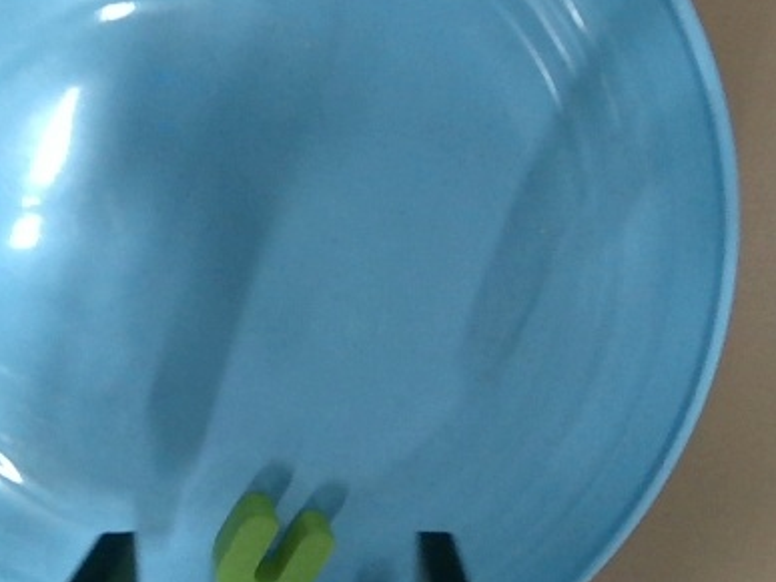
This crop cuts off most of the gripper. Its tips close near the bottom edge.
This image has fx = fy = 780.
Prompt: Is it a move to the right to line the TCP up with the blue plate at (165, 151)?
Response: Nope

Prompt: For the hand to aim right at the blue plate, up or down according to its camera?
Response: Up in the wrist-cam view.

